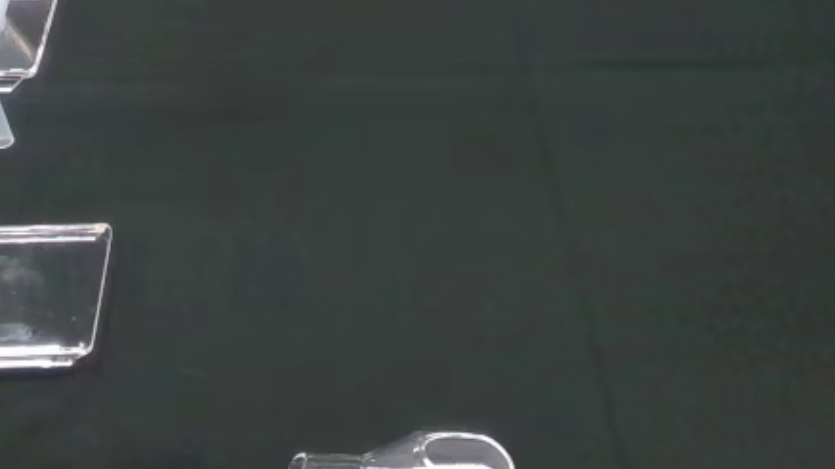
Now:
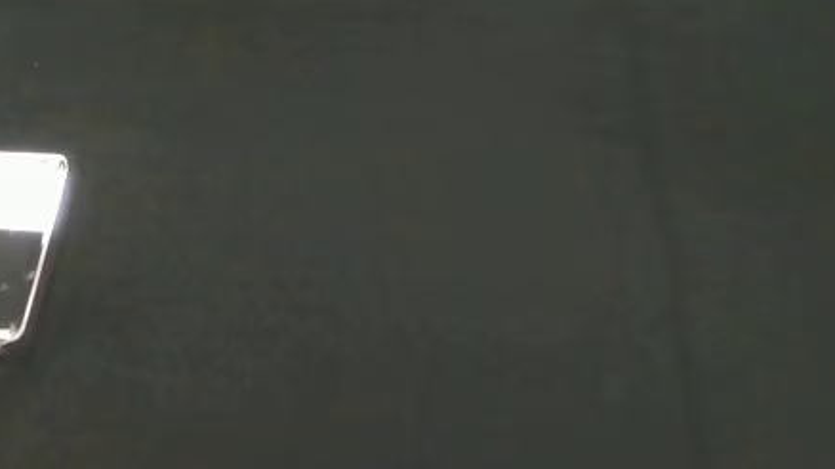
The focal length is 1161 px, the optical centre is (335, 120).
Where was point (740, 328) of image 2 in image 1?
[628, 310]
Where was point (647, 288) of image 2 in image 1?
[558, 287]
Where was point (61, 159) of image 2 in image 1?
[107, 226]
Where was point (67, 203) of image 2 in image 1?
[114, 256]
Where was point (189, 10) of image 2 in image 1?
[194, 116]
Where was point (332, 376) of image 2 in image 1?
[328, 362]
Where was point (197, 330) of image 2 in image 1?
[223, 338]
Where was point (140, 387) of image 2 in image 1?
[184, 380]
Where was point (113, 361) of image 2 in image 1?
[161, 364]
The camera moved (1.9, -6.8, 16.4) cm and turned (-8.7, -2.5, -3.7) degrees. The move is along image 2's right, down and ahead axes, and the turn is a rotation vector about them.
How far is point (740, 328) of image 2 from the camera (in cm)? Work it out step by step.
In image 1: (628, 310)
Lens distortion: small
Corrected for the turn = (628, 310) rotated by (8.7, 2.5, 3.7) degrees = (671, 153)
Shift in y = 153 - 328 = -175 px
Pixels from centre = 153 - 120 = 33 px
Depth = (focal length × move down - pixels from centre × move ahead) / shift = (1161 × (-6.8) - 33 × 16.4) / (-175) = (-7894.8 - 541.2) / (-175) = -8436 / (-175) = 48.2 cm
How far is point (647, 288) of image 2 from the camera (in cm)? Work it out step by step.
In image 1: (558, 287)
Lens distortion: small
Corrected for the turn = (558, 287) rotated by (8.7, 2.5, 3.7) degrees = (603, 126)
Shift in y = 126 - 288 = -162 px
Pixels from centre = 126 - 120 = 6 px
Depth = (focal length × move down - pixels from centre × move ahead) / shift = (1161 × (-6.8) - 6 × 16.4) / (-162) = (-7894.8 - 98.4) / (-162) = -7993.2 / (-162) = 49.3 cm
